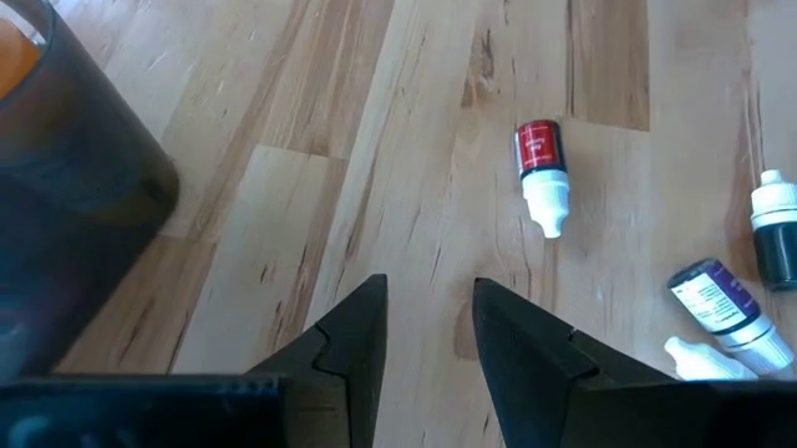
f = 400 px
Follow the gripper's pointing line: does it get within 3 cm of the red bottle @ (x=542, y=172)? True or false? False.
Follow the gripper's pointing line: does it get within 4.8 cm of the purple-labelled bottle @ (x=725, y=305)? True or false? False.
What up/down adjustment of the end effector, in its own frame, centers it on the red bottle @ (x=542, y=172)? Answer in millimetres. 21 mm up.
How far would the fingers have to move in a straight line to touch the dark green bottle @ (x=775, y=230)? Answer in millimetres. 143 mm.
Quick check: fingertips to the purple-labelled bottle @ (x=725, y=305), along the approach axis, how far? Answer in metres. 0.027 m.
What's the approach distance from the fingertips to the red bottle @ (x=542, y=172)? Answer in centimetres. 6.5 cm.
